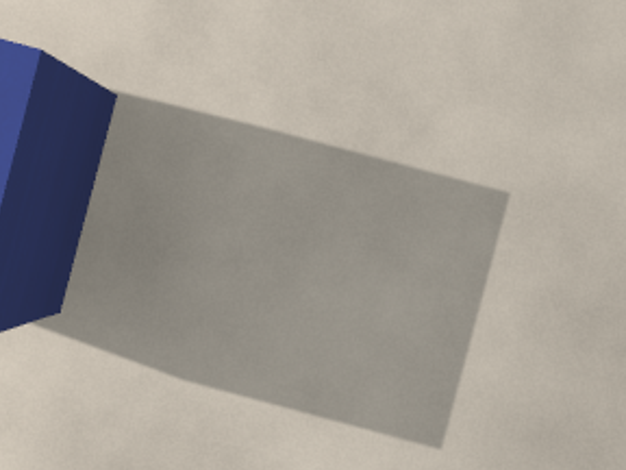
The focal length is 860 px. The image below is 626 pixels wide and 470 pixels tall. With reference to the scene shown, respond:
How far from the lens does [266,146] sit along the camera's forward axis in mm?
218

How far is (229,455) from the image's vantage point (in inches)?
8.63

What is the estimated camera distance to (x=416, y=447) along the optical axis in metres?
0.218

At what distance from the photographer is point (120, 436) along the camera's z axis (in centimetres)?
22.0

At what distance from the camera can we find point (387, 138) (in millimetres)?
217

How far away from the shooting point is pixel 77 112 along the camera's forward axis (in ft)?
0.627
